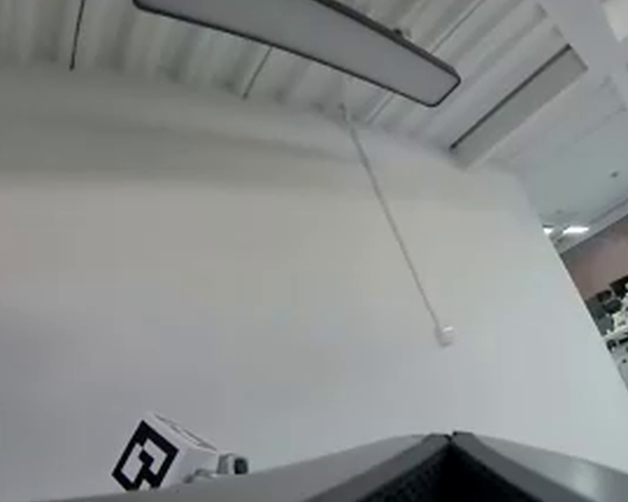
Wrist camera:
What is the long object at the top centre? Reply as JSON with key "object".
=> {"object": "ceiling light"}
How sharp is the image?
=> Slightly soft and grainy
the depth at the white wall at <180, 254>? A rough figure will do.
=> I'd say 1.1 metres.
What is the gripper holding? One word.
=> Nothing
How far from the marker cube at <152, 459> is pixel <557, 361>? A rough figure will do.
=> Around 2.2 metres.
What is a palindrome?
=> A palindrome is a word or phrase that reads the same forwards and backwards.
